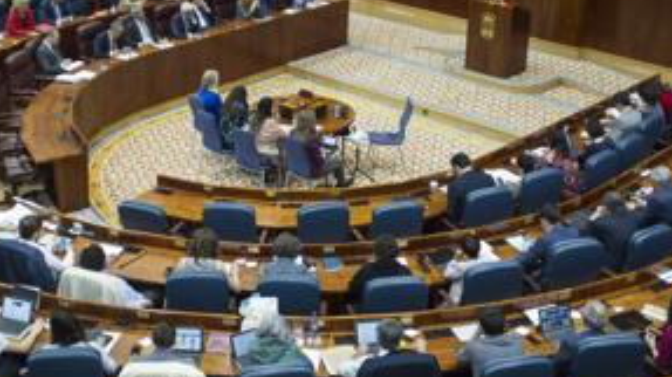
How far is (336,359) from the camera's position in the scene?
729 centimetres

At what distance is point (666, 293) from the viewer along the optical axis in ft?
27.3

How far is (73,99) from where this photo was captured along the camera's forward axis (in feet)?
41.9

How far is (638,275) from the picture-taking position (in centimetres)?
837

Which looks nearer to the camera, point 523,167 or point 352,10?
point 523,167

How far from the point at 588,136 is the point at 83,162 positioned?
5858mm

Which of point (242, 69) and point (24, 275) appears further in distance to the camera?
point (242, 69)

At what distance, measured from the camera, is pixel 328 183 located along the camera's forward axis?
12.7 meters

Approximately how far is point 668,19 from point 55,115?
973 cm

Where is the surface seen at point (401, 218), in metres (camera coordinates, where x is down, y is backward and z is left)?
(0.28, -9.50, -0.60)

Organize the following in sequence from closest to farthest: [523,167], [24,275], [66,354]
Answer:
[66,354]
[24,275]
[523,167]

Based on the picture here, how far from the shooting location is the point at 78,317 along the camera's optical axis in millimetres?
7650

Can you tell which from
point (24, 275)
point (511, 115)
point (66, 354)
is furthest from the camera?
point (511, 115)

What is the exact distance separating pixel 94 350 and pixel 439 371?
231 cm

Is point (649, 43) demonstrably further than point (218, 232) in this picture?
Yes

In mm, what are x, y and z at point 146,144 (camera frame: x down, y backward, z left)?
(-603, -13678, 2572)

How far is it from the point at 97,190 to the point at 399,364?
6713 mm

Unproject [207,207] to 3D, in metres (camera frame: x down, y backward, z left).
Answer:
(0.17, -9.43, 1.20)

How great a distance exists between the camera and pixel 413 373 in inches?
264

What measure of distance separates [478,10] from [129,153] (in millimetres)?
6079

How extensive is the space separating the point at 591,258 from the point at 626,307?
0.68 meters

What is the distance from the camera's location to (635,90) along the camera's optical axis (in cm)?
1332

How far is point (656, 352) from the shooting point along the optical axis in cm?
754
